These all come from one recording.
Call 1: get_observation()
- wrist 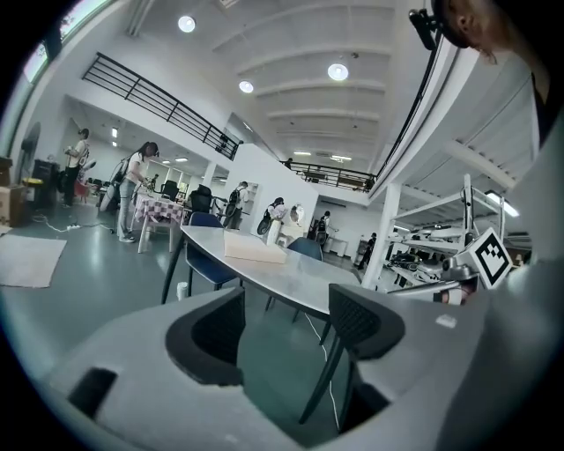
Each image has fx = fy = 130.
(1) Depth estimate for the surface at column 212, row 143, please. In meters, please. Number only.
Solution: 4.23
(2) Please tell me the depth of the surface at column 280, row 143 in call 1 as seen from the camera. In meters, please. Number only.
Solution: 7.92
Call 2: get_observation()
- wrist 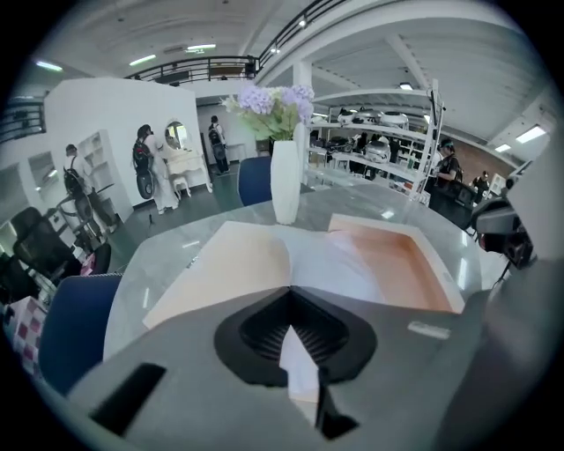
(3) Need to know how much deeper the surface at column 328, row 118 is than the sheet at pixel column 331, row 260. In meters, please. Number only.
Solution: 1.92
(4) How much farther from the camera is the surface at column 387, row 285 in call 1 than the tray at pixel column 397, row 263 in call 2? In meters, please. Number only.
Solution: 1.71
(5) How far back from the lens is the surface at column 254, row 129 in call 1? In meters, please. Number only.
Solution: 5.79
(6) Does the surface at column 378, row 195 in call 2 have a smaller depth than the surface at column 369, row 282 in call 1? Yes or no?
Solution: Yes.
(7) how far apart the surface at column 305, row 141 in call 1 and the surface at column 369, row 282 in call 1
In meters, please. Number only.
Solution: 7.86
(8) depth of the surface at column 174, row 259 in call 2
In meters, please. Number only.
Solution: 0.26
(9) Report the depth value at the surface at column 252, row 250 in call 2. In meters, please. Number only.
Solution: 0.29
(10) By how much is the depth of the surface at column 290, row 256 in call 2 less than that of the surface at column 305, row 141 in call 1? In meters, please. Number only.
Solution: 6.96
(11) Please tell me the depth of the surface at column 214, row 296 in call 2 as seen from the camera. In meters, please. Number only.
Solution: 0.20
